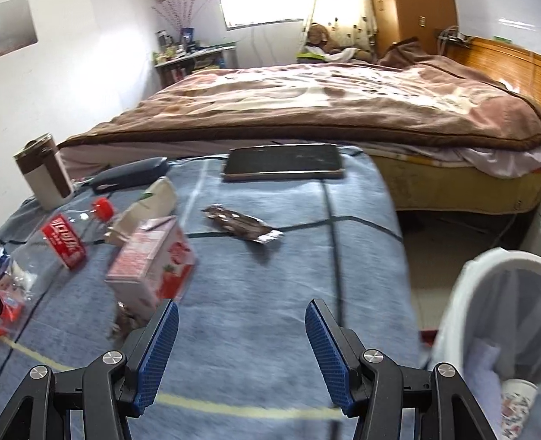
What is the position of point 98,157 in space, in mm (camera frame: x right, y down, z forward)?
(-518, -204, 680)

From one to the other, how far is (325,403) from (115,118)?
3.811 feet

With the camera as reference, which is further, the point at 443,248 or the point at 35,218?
the point at 443,248

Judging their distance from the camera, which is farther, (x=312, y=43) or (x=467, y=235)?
(x=312, y=43)

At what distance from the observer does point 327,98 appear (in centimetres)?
85.2

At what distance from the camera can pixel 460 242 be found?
838 mm

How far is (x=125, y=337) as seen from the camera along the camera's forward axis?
0.571 feet

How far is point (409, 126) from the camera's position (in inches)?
24.37

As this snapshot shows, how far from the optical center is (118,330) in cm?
17.0

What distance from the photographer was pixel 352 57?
201.9cm

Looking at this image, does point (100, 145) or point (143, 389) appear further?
point (100, 145)

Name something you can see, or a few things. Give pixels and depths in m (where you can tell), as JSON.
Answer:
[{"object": "patterned paper cup", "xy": [515, 402]}, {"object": "desk", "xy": [267, 299], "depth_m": 0.193}]

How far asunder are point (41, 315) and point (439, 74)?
70.41 inches

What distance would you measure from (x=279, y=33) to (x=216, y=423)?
2.88 metres

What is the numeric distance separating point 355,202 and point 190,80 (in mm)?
1594

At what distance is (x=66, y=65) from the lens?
1.12m

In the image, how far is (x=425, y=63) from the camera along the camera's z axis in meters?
1.33

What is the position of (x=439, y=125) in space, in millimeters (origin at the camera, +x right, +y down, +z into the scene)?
(476, -268, 601)
